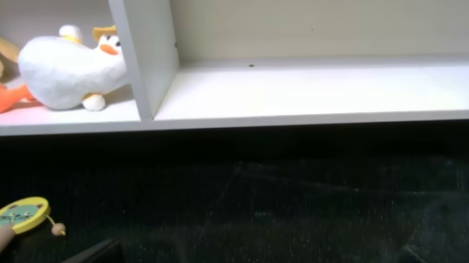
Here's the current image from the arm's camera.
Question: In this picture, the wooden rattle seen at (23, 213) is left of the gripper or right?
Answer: Easy: left.

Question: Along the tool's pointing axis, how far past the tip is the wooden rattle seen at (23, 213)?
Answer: Around 15.4 cm to go.

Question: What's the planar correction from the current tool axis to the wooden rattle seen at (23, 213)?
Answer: Move 24.8 cm to the left and 11.5 cm down.

